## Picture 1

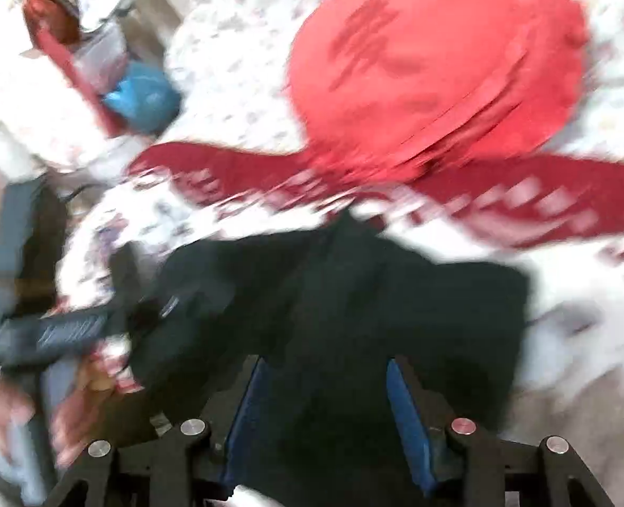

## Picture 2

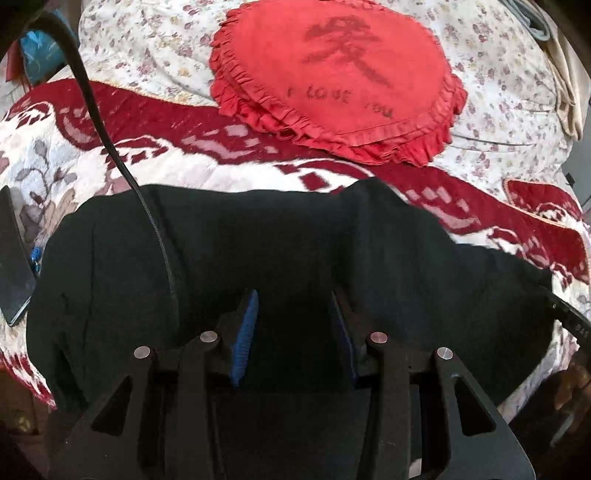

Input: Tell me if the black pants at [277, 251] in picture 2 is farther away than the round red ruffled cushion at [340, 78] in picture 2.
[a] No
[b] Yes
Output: a
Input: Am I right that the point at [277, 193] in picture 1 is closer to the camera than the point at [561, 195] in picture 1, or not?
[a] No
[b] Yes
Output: a
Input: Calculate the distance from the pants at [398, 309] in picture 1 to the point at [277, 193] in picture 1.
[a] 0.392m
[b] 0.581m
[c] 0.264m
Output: c
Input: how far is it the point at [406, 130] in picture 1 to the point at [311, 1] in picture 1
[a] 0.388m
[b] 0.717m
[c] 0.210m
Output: a
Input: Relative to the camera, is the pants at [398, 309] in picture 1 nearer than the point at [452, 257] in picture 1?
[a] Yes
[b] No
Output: a
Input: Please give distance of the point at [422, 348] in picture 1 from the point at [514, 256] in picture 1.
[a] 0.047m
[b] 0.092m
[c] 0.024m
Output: b
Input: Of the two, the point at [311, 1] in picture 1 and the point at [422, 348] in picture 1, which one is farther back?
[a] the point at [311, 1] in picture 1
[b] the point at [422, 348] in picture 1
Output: a
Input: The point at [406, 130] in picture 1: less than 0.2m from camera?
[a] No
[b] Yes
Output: a
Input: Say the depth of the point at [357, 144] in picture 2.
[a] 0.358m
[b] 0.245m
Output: b
